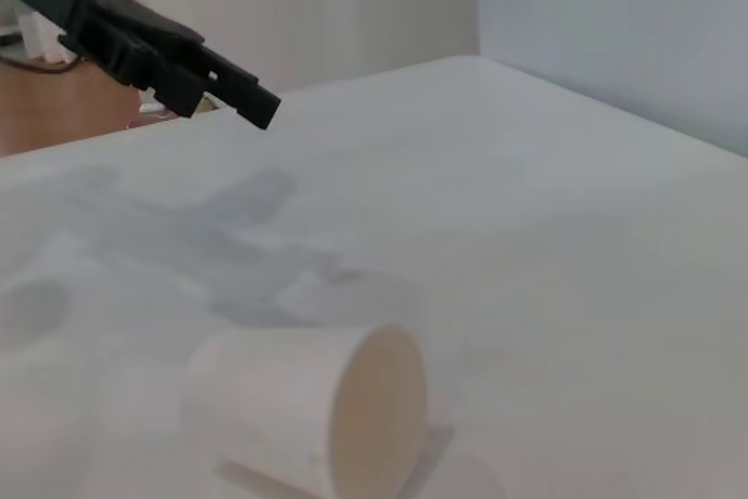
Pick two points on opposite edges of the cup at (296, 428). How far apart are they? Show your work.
Physical size: about 9.5 cm
Opposite edges: (191, 432), (427, 424)
Size in the image = sqrt((427 - 191)^2 + (432 - 424)^2) = 236 px
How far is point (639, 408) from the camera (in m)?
0.391
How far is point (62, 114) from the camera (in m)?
2.903
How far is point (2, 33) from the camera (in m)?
3.858
